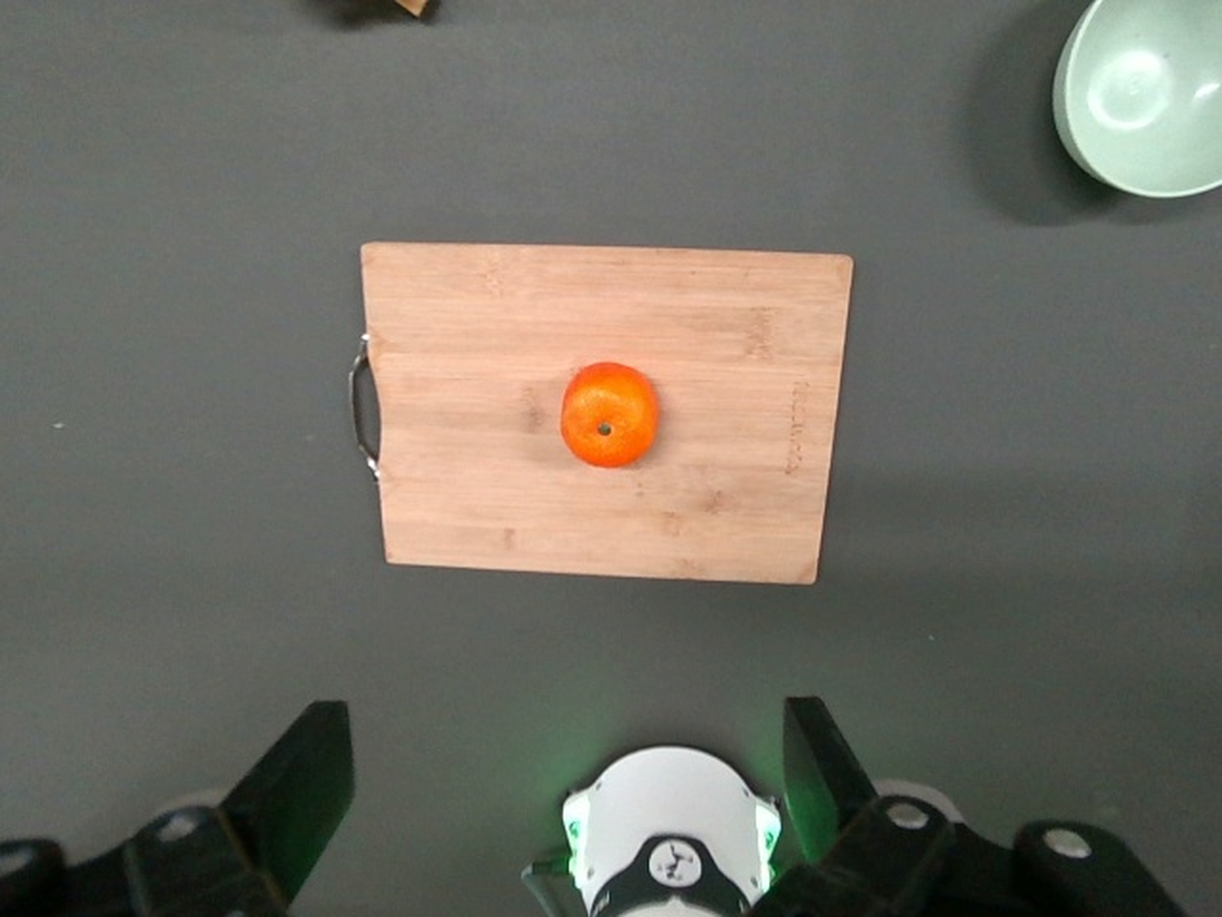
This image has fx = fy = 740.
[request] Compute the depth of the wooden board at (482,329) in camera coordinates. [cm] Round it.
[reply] About 51 cm.
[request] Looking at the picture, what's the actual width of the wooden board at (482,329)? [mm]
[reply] About 324 mm.
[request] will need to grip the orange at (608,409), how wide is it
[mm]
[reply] About 63 mm.
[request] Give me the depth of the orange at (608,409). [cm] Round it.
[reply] About 47 cm.
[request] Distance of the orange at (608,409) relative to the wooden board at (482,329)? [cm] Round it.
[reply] About 11 cm.
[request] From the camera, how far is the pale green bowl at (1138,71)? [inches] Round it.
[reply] About 18 in.
